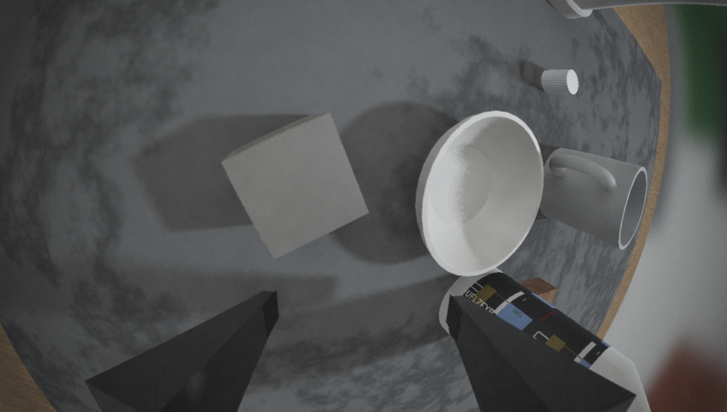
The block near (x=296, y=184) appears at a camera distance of 0.105 meters.
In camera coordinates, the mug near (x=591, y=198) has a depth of 0.167 meters.
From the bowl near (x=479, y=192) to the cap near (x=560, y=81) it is 0.115 meters.
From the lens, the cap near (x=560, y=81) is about 0.170 meters away.
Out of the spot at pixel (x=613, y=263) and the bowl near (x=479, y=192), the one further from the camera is the spot at pixel (x=613, y=263).
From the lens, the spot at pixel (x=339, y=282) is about 0.176 meters away.
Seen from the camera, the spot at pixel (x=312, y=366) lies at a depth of 0.190 meters.
